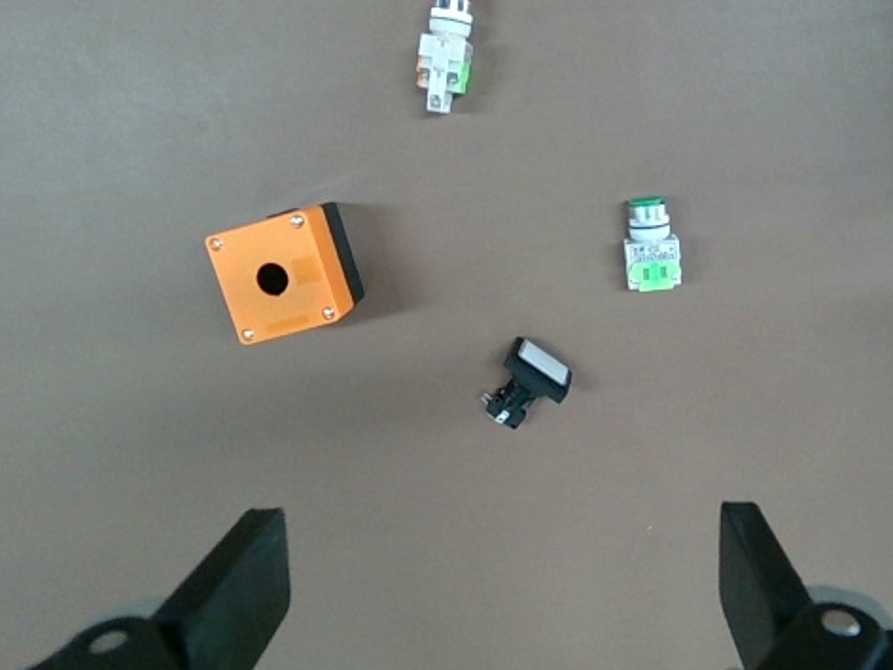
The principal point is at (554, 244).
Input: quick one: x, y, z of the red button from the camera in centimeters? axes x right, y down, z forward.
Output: -7.1, -13.1, 48.4
